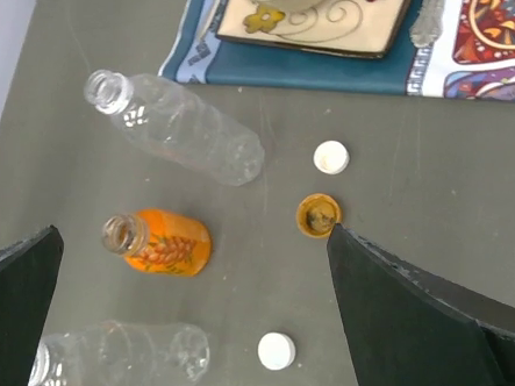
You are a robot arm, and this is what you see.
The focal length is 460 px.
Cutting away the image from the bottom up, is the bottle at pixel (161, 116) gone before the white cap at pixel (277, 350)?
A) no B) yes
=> A
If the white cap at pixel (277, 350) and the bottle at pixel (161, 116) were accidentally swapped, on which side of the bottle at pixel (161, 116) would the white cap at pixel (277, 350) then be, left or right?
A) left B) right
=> A
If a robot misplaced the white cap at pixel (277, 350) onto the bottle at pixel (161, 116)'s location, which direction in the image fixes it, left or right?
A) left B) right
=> B
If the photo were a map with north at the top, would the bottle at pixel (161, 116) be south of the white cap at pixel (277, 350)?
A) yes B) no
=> B
